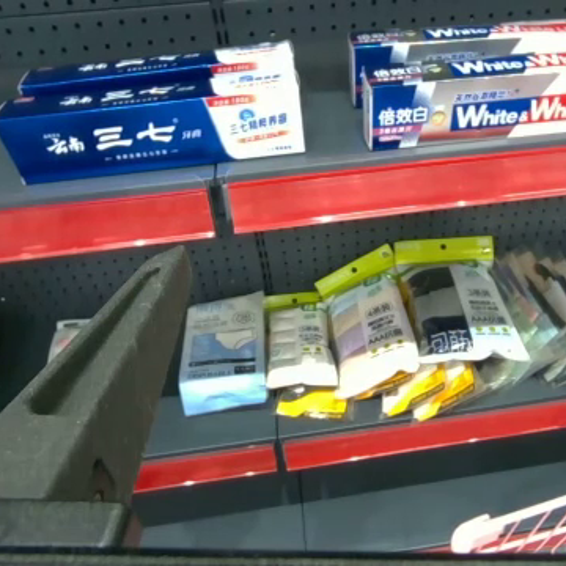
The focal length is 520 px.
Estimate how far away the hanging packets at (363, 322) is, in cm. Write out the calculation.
True size ~ 12.1 cm
Endpoints: (330, 329), (404, 314)
Apparent size = sqrt((404 - 330)**2 + (329 - 314)**2) = 76 px
Depth = focal length * true size / apparent size = 520 * 12.1 / 76 = 82.8 cm
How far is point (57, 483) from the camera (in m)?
0.069
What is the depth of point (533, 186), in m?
0.434
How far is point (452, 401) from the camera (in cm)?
72.5
